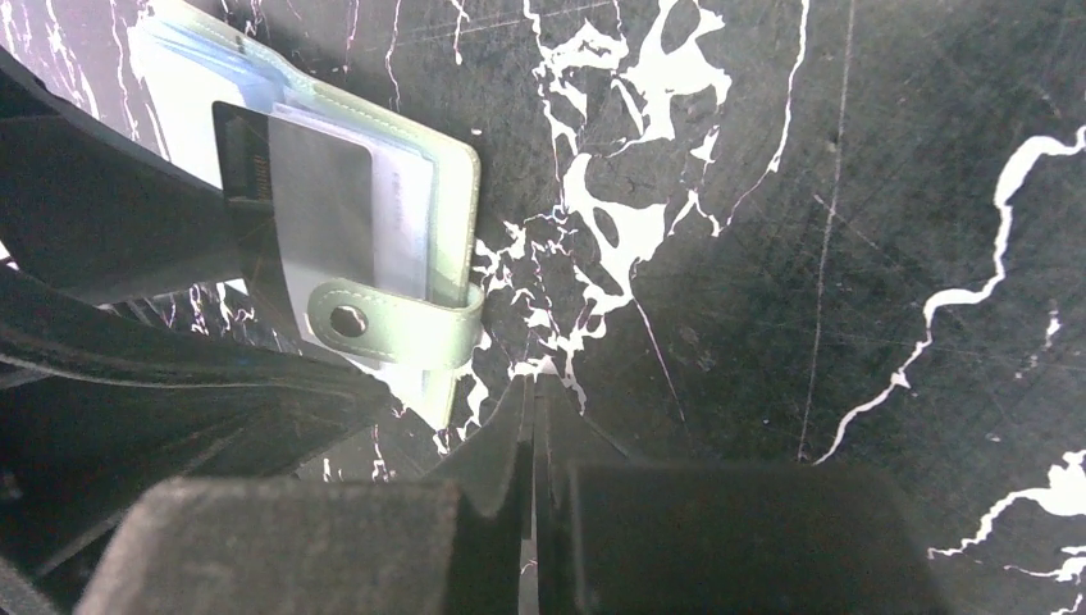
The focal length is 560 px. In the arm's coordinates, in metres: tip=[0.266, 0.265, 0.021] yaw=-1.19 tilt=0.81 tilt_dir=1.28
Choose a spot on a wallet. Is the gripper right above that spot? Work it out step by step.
Wallet: pixel (348, 185)
Where the gripper would land: (553, 374)
Offset right in the image ~ -0.059 m
Offset up in the image ~ 0.048 m
Image right, in the arm's axes = (cos(yaw), sin(yaw)) = (cos(-1.19), sin(-1.19)) = (0.372, -0.928)
Image up, in the arm's axes = (-sin(yaw), cos(yaw)) = (0.928, 0.372)
Move = offset right * image right + offset up * image up = -0.059 * (0.372, -0.928) + 0.048 * (0.928, 0.372) = (0.023, 0.073) m
New position = tip + move = (0.266, 0.265) + (0.023, 0.073) = (0.289, 0.338) m
Distance to move = sqrt(0.023**2 + 0.073**2) = 0.077 m
Lined up (within 0.02 m)? 0.077 >= 0.02, so no
